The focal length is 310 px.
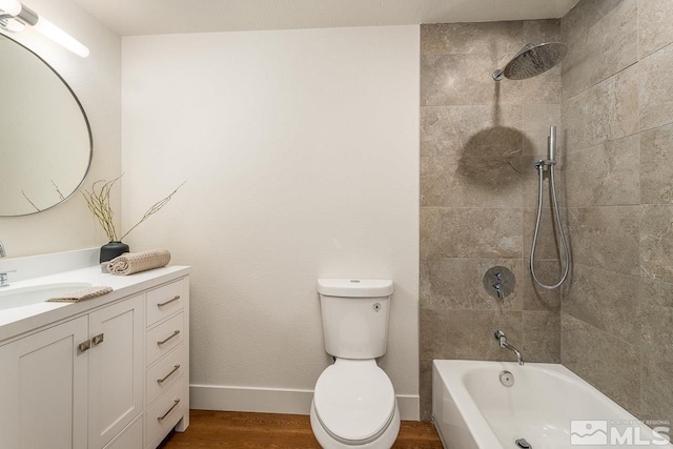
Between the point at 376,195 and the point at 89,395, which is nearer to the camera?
the point at 89,395

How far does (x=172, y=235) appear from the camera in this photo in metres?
1.90

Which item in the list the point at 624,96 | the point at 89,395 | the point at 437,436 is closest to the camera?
the point at 89,395

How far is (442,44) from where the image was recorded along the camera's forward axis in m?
1.76

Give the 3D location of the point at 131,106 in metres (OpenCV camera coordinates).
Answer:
(-1.25, -0.72, 1.90)

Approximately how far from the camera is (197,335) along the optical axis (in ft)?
6.23

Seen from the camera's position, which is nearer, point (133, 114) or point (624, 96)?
point (624, 96)

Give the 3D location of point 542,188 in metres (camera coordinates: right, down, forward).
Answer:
(1.10, -0.19, 1.67)

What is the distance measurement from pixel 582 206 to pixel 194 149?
2.16m

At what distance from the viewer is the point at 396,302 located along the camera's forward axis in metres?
1.81

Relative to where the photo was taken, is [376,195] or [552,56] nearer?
[552,56]

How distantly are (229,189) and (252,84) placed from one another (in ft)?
2.09

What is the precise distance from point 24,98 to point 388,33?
5.94 ft

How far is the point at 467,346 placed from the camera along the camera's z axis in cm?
177

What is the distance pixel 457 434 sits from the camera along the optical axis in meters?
1.33

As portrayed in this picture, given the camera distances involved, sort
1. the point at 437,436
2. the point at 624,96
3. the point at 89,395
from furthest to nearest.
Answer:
the point at 437,436, the point at 624,96, the point at 89,395

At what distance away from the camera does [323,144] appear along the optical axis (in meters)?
1.82

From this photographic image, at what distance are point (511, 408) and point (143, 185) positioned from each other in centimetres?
244

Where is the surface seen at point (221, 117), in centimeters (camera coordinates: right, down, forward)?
(-69, -64, 187)

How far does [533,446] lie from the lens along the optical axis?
4.90ft

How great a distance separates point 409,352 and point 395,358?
8cm

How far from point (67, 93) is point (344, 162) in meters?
1.45

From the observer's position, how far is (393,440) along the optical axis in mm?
1186
